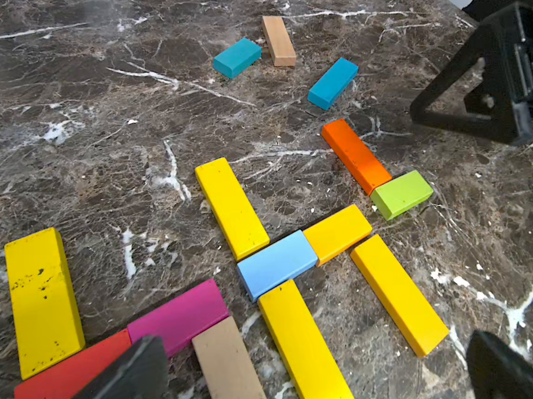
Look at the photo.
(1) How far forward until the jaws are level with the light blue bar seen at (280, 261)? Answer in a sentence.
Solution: Projected onto the approach axis, the distance from the fingertips to the light blue bar seen at (280, 261) comes to 131 mm.
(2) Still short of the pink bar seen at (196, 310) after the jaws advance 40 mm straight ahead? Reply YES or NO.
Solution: YES
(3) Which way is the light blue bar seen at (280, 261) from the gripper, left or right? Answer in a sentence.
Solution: To center on the light blue bar seen at (280, 261), the arm must translate left.
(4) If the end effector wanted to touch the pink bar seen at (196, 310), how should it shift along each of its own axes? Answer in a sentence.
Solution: The gripper should go 81 mm left, 94 mm down and 92 mm forward.
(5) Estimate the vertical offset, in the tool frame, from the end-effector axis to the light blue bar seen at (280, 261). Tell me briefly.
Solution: Go 88 mm down.
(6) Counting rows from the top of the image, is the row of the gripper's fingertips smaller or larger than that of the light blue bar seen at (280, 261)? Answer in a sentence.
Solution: The row number is larger for the gripper's fingertips.
